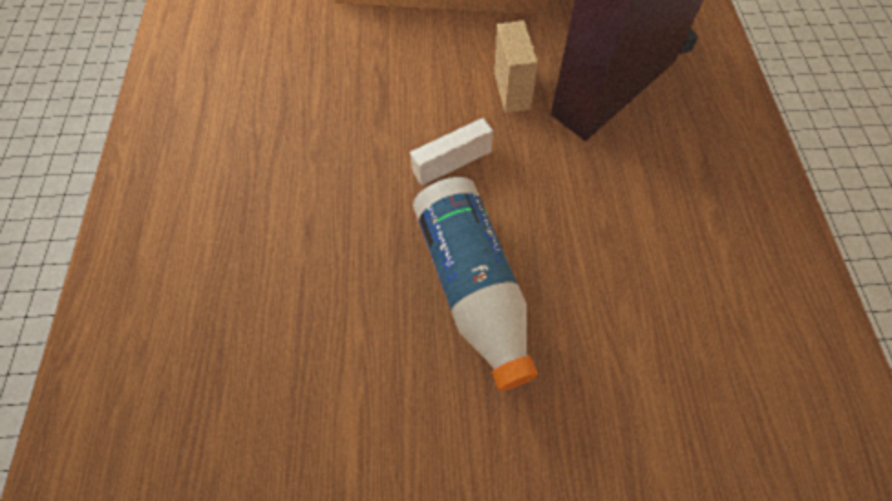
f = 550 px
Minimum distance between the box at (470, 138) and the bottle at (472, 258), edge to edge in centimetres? 3.2
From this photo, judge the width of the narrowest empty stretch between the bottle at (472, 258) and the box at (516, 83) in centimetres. 10.3
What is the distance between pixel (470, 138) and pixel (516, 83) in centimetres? 6.9
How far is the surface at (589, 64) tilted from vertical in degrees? 0
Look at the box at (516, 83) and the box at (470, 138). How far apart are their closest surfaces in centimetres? 3.8
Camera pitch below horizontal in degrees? 66
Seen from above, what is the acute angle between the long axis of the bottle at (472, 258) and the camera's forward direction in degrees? 15
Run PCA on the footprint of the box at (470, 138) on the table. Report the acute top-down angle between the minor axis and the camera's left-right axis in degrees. 65
